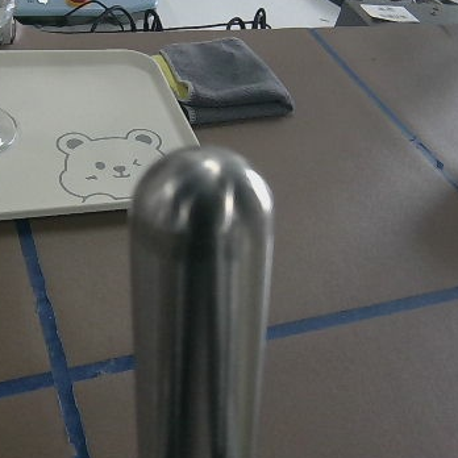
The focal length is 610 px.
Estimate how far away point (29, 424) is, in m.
0.338
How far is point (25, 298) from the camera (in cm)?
40.0
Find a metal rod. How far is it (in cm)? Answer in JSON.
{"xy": [203, 229], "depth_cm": 9.0}
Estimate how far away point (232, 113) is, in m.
0.584
